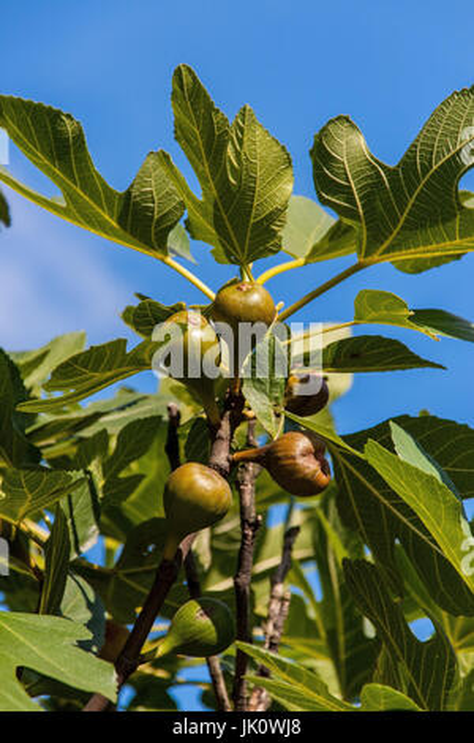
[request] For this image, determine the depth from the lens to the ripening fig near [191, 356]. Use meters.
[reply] 0.733
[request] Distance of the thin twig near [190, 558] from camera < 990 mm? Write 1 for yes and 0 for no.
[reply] 1
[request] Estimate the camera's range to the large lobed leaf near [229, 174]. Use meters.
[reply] 0.763
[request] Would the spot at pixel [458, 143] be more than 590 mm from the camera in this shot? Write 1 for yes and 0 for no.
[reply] 1
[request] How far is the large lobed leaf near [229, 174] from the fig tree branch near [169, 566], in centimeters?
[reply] 23.3
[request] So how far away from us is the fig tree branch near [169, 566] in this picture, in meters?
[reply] 0.711
